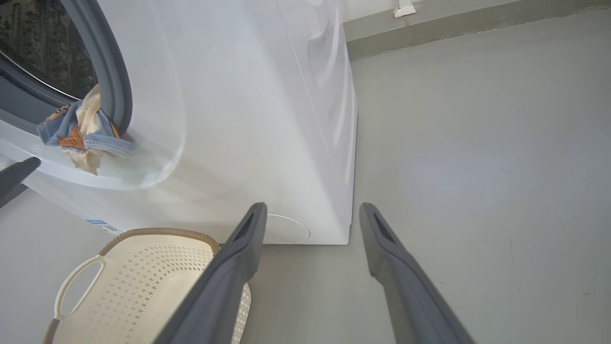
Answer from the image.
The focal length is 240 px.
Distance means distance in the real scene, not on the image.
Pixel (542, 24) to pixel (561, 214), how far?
629 millimeters.
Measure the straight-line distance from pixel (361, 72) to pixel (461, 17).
320 millimeters.
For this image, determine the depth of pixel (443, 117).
513 millimeters.
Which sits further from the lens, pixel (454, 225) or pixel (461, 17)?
Pixel (461, 17).
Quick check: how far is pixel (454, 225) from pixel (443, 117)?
266 millimeters.
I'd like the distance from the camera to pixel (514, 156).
397 millimeters.
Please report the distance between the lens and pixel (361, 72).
755 millimeters.
